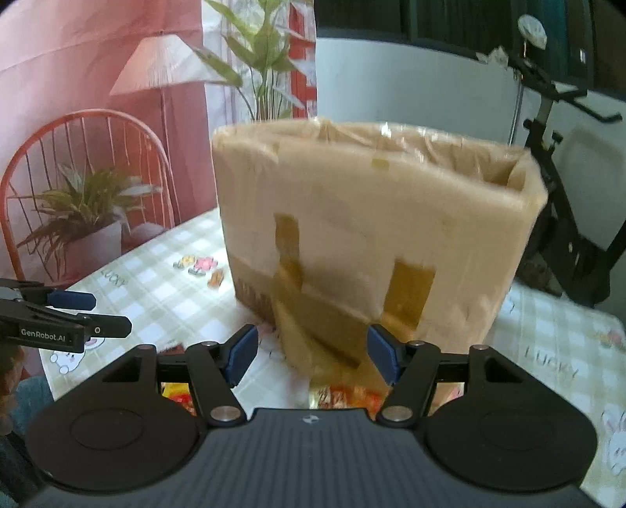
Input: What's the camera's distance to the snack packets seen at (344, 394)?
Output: 263 millimeters
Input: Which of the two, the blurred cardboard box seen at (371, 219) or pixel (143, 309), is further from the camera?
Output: pixel (143, 309)
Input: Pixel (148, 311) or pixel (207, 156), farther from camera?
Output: pixel (207, 156)
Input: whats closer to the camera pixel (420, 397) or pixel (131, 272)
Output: pixel (420, 397)
